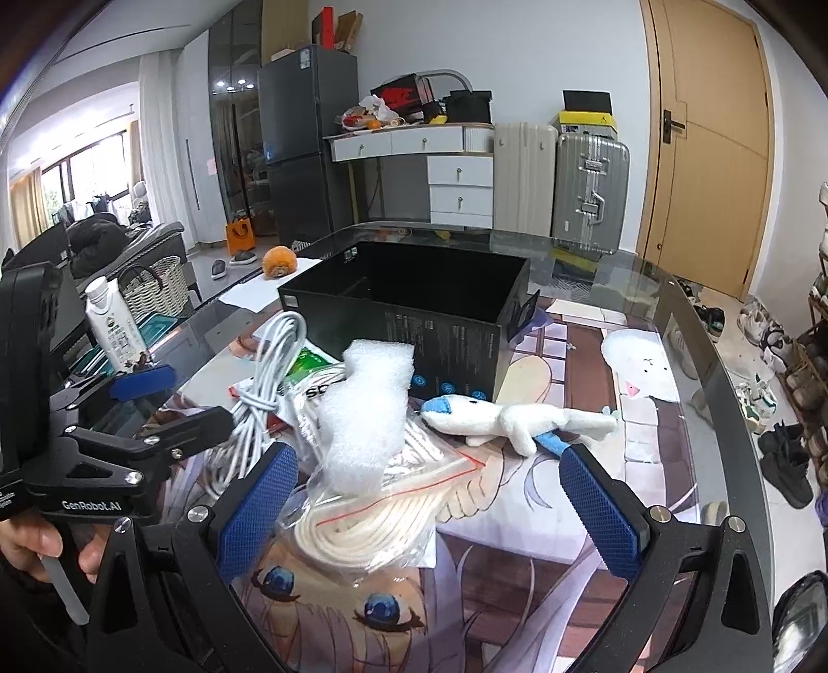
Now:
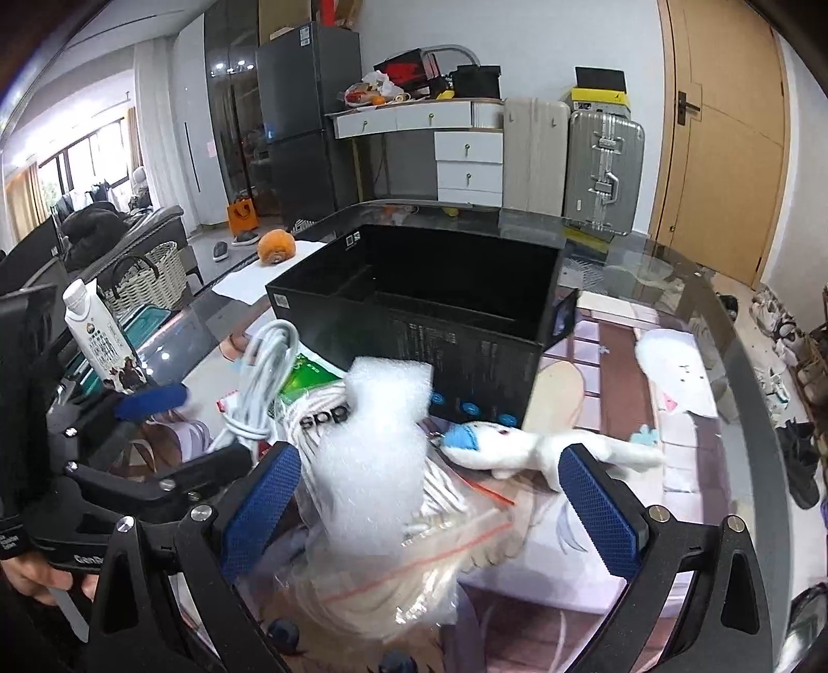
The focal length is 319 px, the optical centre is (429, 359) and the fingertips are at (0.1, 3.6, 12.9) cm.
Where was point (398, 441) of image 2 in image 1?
[385, 402]
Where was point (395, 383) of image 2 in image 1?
[384, 357]
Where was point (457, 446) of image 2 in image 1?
[434, 410]
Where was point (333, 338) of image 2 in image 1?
[336, 338]
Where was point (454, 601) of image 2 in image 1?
[432, 545]
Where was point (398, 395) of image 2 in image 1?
[386, 367]
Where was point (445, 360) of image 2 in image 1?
[425, 345]
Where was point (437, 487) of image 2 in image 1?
[417, 439]
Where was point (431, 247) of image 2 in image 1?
[421, 261]
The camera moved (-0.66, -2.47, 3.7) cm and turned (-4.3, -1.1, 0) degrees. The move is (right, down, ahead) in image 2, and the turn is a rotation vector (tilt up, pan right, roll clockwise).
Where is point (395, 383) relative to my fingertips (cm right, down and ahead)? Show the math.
In image 1: (384, 357)
Lens distortion: small
Corrected for the turn = (384, 357) rotated by (4.3, 1.1, 0) degrees = (390, 333)
Parallax in y = 333 − 383 = -50 px
Pixels from centre = 333 − 359 = -26 px
Depth = (focal length × move down − pixels from centre × move ahead) ÷ parallax = (319 × (-2.47) − (-26) × 3.7) ÷ (-50) = (-787.93 − (-96.2)) ÷ (-50) = -691.73 ÷ (-50) = 13.8 cm
Right of the camera = (x − centre x) × depth ÷ focal length = (395 − 429) × 13.8 ÷ 319 = -1.5 cm
Down from the camera = (y − centre y) × depth ÷ focal length = (383 − 359) × 13.8 ÷ 319 = 1.0 cm
From the fingertips = (right, down, depth) − fingertips = (-1.5, 1.0, 13.8) − (0.1, 3.6, 12.9) = (-1.6, -2.6, 0.9) cm
Would closing now pinch that exact spot? no
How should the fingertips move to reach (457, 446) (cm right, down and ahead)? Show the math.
In image 1: (434, 410)
Lens distortion: small
Corrected for the turn = (434, 410) rotated by (4.3, 1.1, 0) degrees = (440, 386)
Parallax in y = 386 − 446 = -60 px
Pixels from centre = 386 − 359 = 27 px
Depth = (focal length × move down − pixels from centre × move ahead) ÷ parallax = (319 × (-2.47) − 27 × 3.7) ÷ (-60) = (-787.93 − 99.9) ÷ (-60) = -887.83 ÷ (-60) = 14.8 cm
Right of the camera ≈ 1.3 cm
Down from the camera ≈ 4.2 cm
From the fingertips = (right, down, depth) − fingertips = (1.3, 4.2, 14.8) − (0.1, 3.6, 12.9) = (1.2, 0.6, 1.9) cm
Would closing now pinch that exact spot? no
